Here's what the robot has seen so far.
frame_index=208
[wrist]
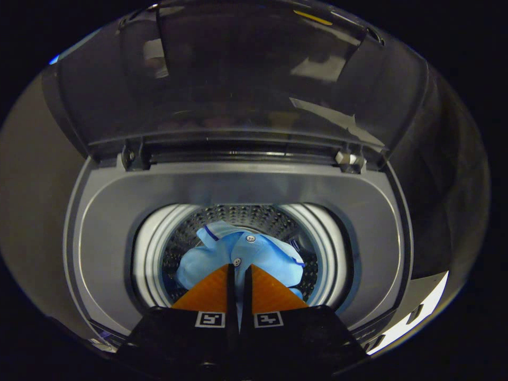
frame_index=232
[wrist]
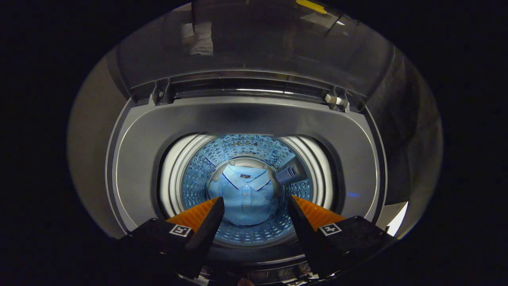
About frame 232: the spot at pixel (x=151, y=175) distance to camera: 0.146 m
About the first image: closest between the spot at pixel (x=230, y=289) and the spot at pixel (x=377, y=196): the spot at pixel (x=230, y=289)
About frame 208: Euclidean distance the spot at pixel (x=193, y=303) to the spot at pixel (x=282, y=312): 0.050 m
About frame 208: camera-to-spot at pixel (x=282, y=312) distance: 0.063 m
